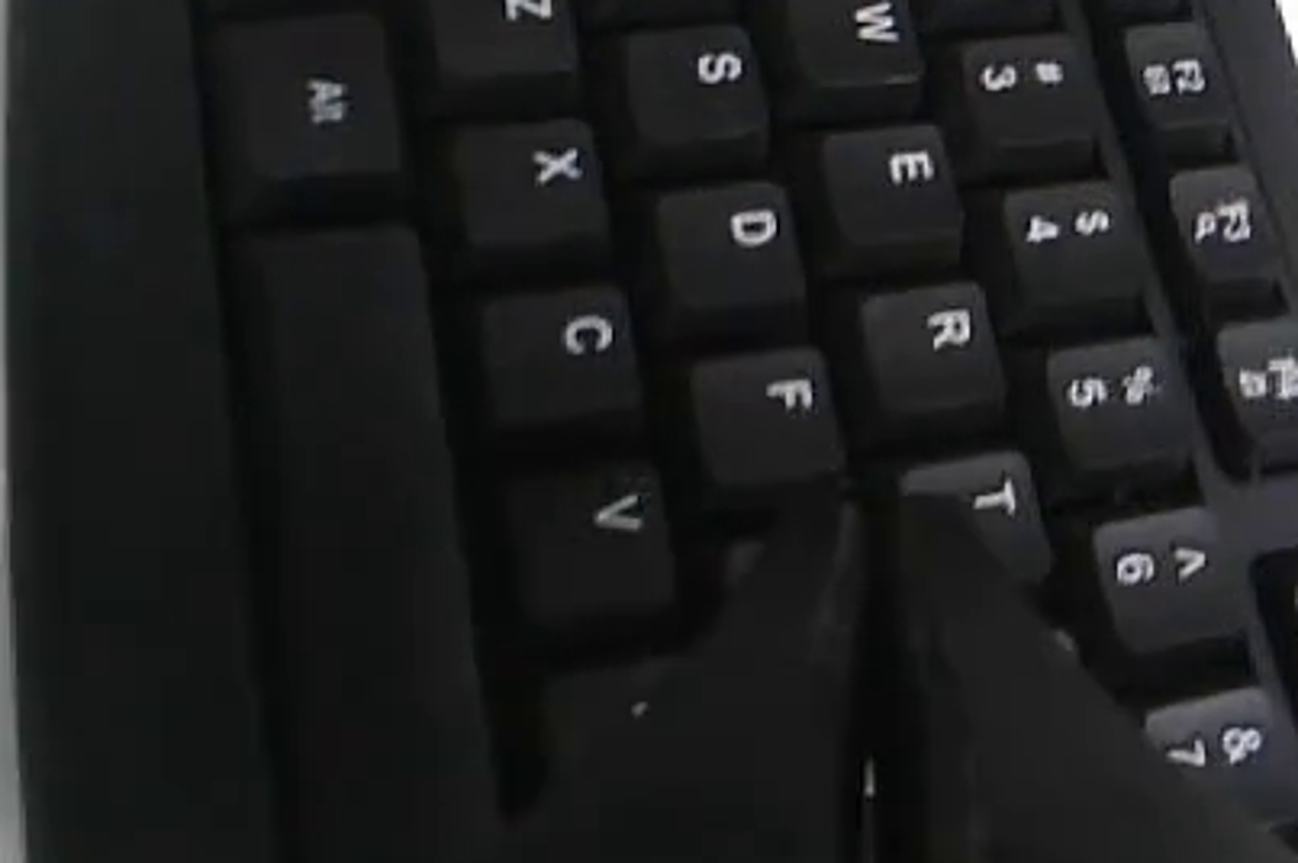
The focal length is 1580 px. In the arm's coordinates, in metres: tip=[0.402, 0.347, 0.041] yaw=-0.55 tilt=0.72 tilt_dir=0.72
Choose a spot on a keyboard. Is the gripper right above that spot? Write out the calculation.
Keyboard: pixel (632, 82)
Going straight down, the gripper lands at: (772, 713)
Offset right in the image ≈ -0.016 m
Offset up in the image ≈ 0.065 m
Image right, in the arm's axes = (cos(yaw), sin(yaw)) = (cos(-0.55), sin(-0.55)) = (0.853, -0.523)
Image up, in the arm's axes = (-sin(yaw), cos(yaw)) = (0.523, 0.853)
Move = offset right · image right + offset up · image up = -0.016 · (0.853, -0.523) + 0.065 · (0.523, 0.853) = (0.020, 0.064) m
Goal = tip + move = (0.402, 0.347) + (0.020, 0.064) = (0.422, 0.411) m
Length of the move = √(0.020² + 0.064²) = 0.067 m
Lined up (within 0.02 m)? 0.067 ≥ 0.02, so no
